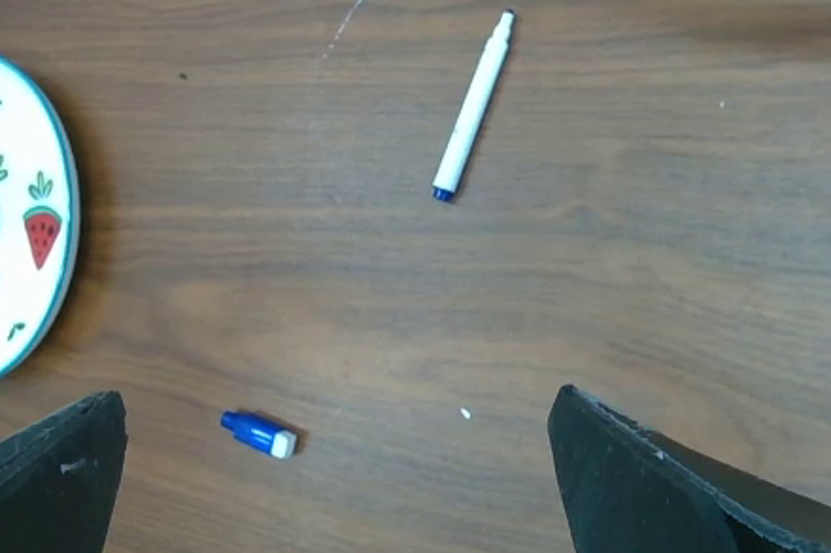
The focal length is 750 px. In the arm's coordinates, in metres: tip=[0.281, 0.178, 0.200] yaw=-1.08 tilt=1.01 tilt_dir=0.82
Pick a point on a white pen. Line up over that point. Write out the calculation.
White pen: at (484, 80)
Where the gripper would land: (541, 381)
Gap right in the picture ≈ -0.019 m
Gap up in the picture ≈ 0.129 m
Picture right, in the arm's axes = (cos(yaw), sin(yaw)) = (cos(-1.08), sin(-1.08)) = (0.471, -0.882)
Picture up, in the arm's axes = (-sin(yaw), cos(yaw)) = (0.882, 0.471)
Move = gap right × picture right + gap up × picture up = -0.019 × (0.471, -0.882) + 0.129 × (0.882, 0.471) = (0.105, 0.078) m
New position = tip + move = (0.281, 0.178) + (0.105, 0.078) = (0.386, 0.256) m
Distance to move = √(0.105² + 0.078²) = 0.131 m
Already lined up (within 0.02 m)? 0.131 ≥ 0.02, so no
